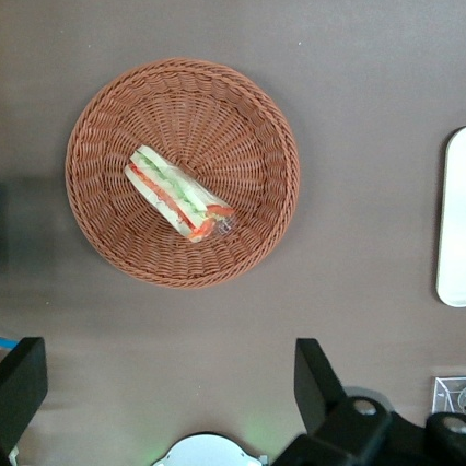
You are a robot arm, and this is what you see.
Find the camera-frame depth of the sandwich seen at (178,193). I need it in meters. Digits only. 0.493
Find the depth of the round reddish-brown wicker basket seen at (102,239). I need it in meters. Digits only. 0.562
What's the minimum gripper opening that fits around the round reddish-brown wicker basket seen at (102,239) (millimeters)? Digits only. 292
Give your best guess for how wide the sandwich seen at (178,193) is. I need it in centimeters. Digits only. 5.7
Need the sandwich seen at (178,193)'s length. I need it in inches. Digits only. 6.2
